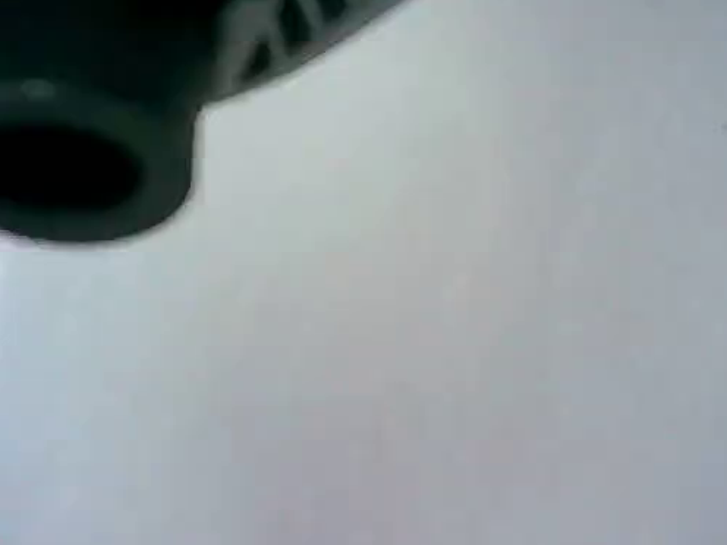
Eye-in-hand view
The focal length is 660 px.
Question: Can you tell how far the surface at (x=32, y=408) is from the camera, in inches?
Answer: Looks like 9.3 in.

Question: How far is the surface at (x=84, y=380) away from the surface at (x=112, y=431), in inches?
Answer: Approximately 0.8 in.

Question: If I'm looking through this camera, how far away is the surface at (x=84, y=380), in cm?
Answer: Looks like 23.8 cm.

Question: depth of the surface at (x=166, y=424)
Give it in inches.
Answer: Somewhere near 9.3 in.

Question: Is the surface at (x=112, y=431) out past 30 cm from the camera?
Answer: no

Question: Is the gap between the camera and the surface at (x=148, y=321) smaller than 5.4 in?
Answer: no

